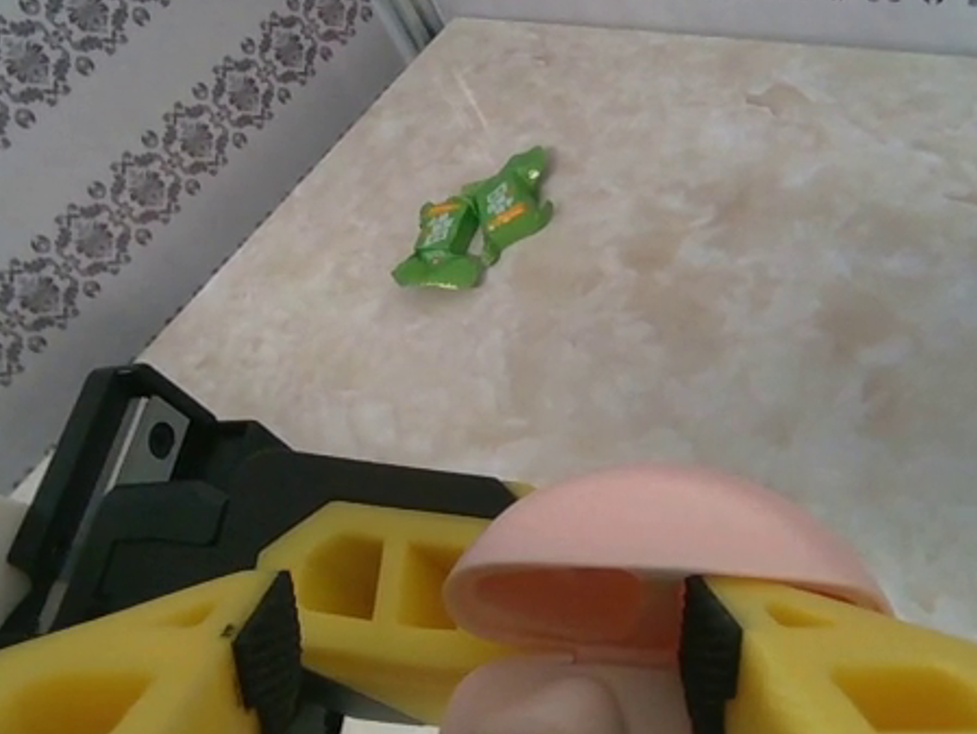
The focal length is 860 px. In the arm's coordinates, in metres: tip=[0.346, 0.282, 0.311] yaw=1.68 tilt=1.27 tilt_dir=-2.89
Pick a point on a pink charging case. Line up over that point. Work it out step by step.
Pink charging case: pixel (662, 543)
Spot straight below the gripper: (505, 625)
Error right in the image ≈ 0.019 m
Error up in the image ≈ 0.002 m
Image right, in the arm's axes = (cos(yaw), sin(yaw)) = (cos(1.68), sin(1.68)) = (-0.109, 0.994)
Image up, in the arm's axes = (-sin(yaw), cos(yaw)) = (-0.994, -0.109)
Move = error right · image right + error up · image up = 0.019 · (-0.109, 0.994) + 0.002 · (-0.994, -0.109) = (-0.004, 0.019) m
Goal = tip + move = (0.346, 0.282) + (-0.004, 0.019) = (0.342, 0.301) m
Length of the move = √((-0.004)² + 0.019²) = 0.019 m
Already lined up (within 0.02 m)? 0.019 < 0.02, so yes
